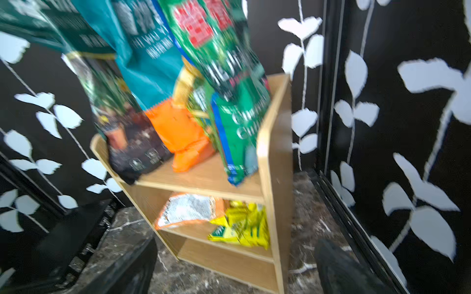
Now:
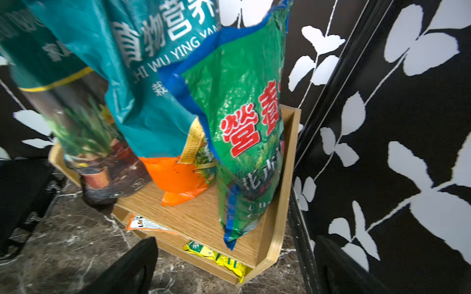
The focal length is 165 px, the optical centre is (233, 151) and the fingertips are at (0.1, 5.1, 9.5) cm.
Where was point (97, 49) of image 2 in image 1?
[109, 27]
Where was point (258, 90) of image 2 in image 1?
out of view
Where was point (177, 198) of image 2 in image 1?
[185, 161]
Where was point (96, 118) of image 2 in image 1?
[113, 83]
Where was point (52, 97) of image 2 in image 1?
[83, 60]
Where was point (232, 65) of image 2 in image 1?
out of view
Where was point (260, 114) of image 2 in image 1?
[207, 10]
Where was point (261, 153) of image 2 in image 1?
[219, 45]
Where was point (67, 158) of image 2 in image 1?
[94, 112]
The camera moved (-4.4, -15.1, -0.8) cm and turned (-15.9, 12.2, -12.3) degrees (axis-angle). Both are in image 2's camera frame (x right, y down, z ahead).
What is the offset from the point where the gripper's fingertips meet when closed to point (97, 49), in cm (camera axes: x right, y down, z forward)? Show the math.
In image 1: (109, 27)
Lens distortion: small
Without the rotation = (109, 27) rotated by (15.9, -12.2, 12.3) degrees = (28, -173)
Shift in y = -173 − 49 = -222 px
Pixels from centre = -173 − 151 = -324 px
Depth = (focal length × move down − pixels from centre × move ahead) ÷ shift = (165 × (-15.1) − (-324) × (-0.8)) ÷ (-222) = (-2491.5 − 259.2) ÷ (-222) = -2750.7 ÷ (-222) = 12.4 cm
Right of the camera ≈ -10.2 cm
Down from the camera ≈ -7.2 cm
Offset = (right, down, depth) − fingertips = (-10.2, -7.2, 12.4) − (0.1, 5.1, 9.5) = (-10.3, -12.3, 2.9) cm
Is that point where the fingertips would close? no
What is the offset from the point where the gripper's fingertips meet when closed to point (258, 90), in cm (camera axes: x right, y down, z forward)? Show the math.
In image 1: out of view, so can't triangulate
Depth ≈ 11.2 cm
Right of the camera ≈ 1.7 cm
Down from the camera ≈ -3.8 cm
Offset = (right, down, depth) − fingertips = (1.7, -3.8, 11.2) − (0.1, 5.1, 9.5) = (1.6, -8.9, 1.7) cm
Is that point where the fingertips would close? no
